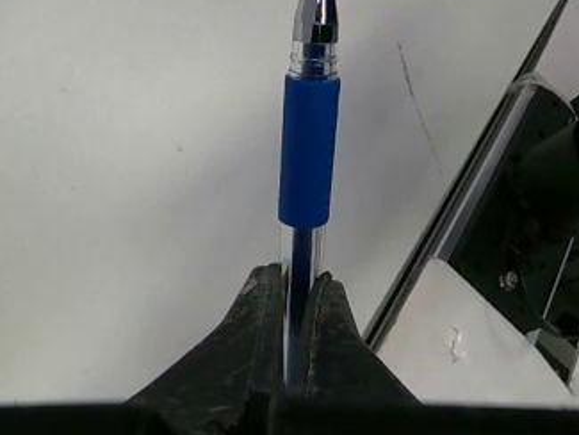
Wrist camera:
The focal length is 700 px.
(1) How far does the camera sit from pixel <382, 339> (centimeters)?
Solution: Close to 37.7 centimeters.
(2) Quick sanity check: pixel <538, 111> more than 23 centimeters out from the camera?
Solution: yes
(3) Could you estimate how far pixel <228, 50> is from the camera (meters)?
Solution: Looks like 0.404 meters.
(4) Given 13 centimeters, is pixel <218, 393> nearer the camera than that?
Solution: yes
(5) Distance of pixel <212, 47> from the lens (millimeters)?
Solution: The camera is 401 millimeters from pixel <212, 47>.
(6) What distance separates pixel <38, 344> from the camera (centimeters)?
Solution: Pixel <38, 344> sits about 29.5 centimeters away.
